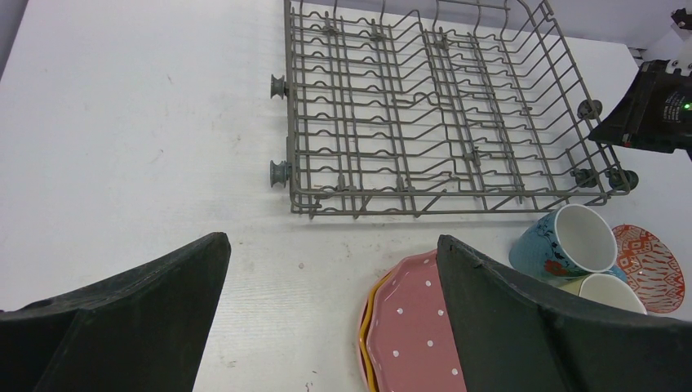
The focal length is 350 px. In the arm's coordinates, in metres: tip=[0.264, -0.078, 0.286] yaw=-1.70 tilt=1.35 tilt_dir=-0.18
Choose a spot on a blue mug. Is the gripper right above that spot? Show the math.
Blue mug: at (553, 260)
Going straight down, the gripper lands at: (283, 321)
Error right in the image: about 0.295 m
Error up in the image: about 0.068 m
Image right, in the arm's axes = (cos(yaw), sin(yaw)) = (cos(-1.70), sin(-1.70)) = (-0.129, -0.992)
Image up, in the arm's axes = (-sin(yaw), cos(yaw)) = (0.992, -0.129)
Move = error right * image right + error up * image up = 0.295 * (-0.129, -0.992) + 0.068 * (0.992, -0.129) = (0.029, -0.301) m
New position = tip + move = (0.264, -0.078) + (0.029, -0.301) = (0.293, -0.379) m
Length of the move = sqrt(0.029^2 + (-0.301)^2) = 0.302 m
Lined up (within 0.02 m)? 0.302 >= 0.02, so no
